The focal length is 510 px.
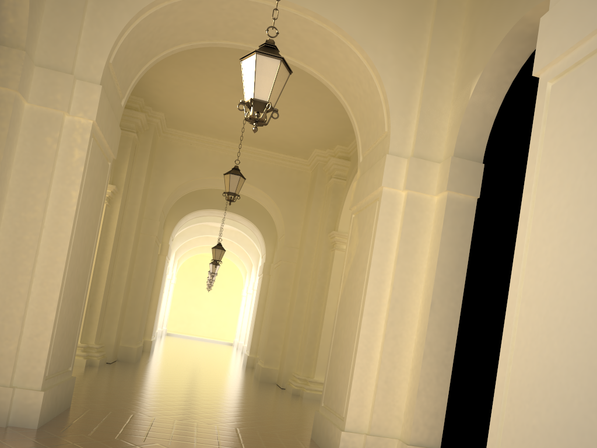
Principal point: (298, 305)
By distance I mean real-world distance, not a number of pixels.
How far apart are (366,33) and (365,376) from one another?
174 inches

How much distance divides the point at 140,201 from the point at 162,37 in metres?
6.80

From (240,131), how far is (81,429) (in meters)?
9.78

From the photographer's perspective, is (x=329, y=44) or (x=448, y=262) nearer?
(x=448, y=262)

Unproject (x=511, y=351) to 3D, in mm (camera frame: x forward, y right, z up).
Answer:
(3341, 1395, -301)

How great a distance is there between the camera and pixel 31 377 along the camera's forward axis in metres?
5.75

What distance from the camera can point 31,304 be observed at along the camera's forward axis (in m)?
5.77

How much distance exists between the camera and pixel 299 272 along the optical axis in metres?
14.2

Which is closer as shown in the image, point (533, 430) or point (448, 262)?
point (533, 430)

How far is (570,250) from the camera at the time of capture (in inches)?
115

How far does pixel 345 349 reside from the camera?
6992 millimetres

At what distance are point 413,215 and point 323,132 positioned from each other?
7035 millimetres

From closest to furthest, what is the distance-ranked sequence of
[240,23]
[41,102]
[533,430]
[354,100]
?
[533,430] → [41,102] → [240,23] → [354,100]

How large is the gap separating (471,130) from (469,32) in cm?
133

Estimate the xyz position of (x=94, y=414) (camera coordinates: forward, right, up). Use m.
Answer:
(6.92, -2.77, -1.48)

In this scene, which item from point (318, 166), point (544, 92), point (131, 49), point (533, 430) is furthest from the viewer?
point (318, 166)

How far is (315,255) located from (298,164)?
118 inches

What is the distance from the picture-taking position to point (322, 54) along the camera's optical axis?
7258mm

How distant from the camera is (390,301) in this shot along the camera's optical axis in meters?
6.46

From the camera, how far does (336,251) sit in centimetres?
1306

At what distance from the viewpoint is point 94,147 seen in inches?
244

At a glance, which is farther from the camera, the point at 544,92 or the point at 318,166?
the point at 318,166

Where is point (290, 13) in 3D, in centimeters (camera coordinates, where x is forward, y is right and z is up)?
(665, -11, 380)
